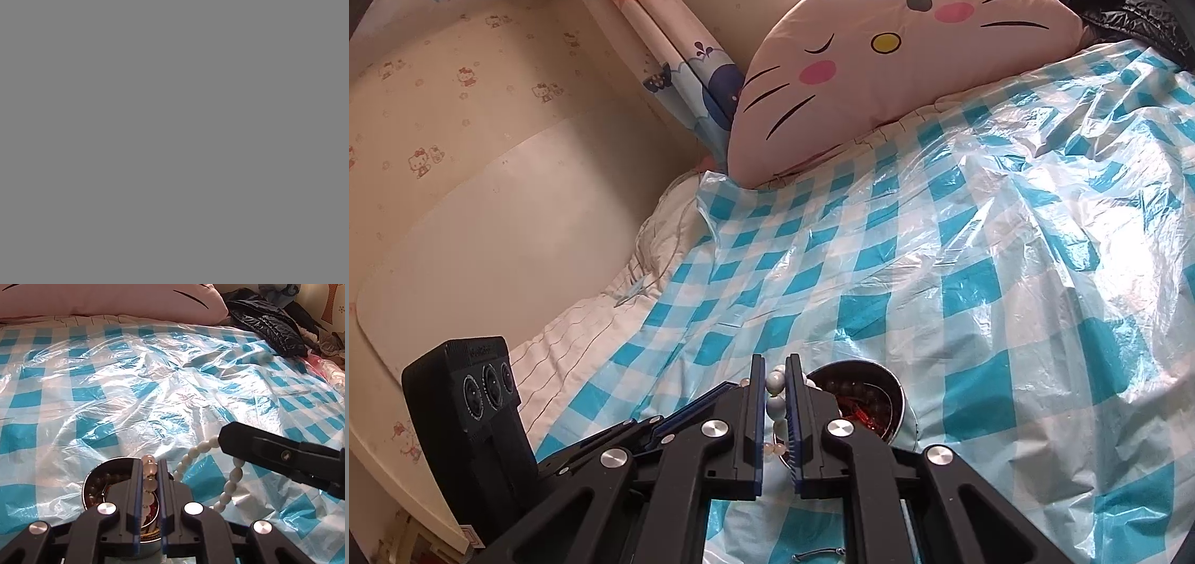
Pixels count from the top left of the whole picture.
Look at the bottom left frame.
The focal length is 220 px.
> Say which is nearer to the lens: the point at (72, 338) or the round metal tin near (91, 488).
The nearer one is the round metal tin near (91, 488).
> Of the two, the point at (237, 451) and the point at (237, 314), which one is farther back?
My answer is the point at (237, 314).
> Distance of the point at (291, 427) from the lens?
About 14.5 inches.
